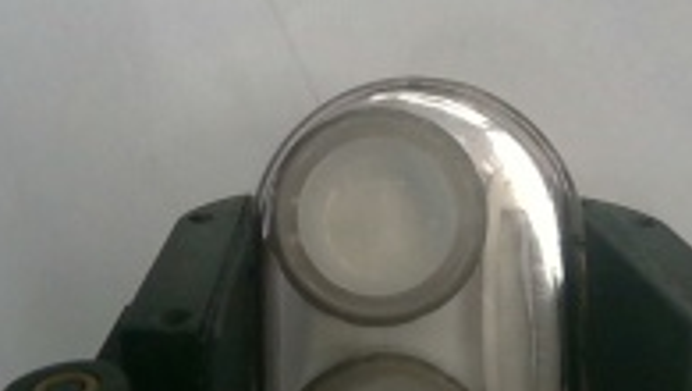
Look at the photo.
<question>how far away is the spot at pixel 111,307 from the case at 413,339</question>
<answer>Approx. 71 millimetres</answer>
<question>nearer the camera? the spot at pixel 86,161 or the case at 413,339</question>
<answer>The case at 413,339</answer>
<question>Let me know the depth of the spot at pixel 566,111.</question>
<answer>Approx. 135 millimetres</answer>
<question>I'm trying to figure out how much farther back the spot at pixel 239,158 is than the spot at pixel 317,360. Any idea?</question>
<answer>Approx. 57 millimetres</answer>
<question>Which object has the greater depth, the spot at pixel 111,307 or the spot at pixel 463,339?</question>
<answer>The spot at pixel 111,307</answer>
<question>What's the distance from my viewpoint to the spot at pixel 360,261?</question>
<answer>Approx. 81 millimetres</answer>
